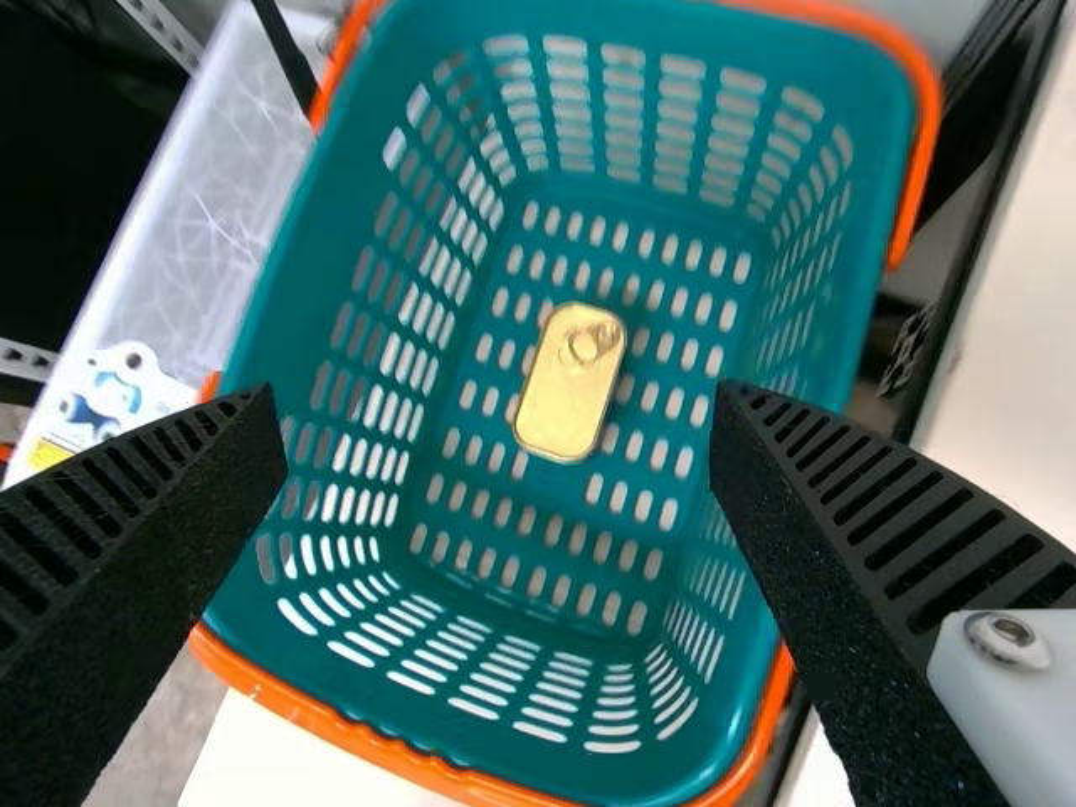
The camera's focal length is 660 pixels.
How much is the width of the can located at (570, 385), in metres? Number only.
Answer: 0.055
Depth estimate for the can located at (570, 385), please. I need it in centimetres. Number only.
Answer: 43.1
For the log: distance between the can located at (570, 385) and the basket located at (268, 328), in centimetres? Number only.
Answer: 19.5
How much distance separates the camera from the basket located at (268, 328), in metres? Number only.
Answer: 0.305
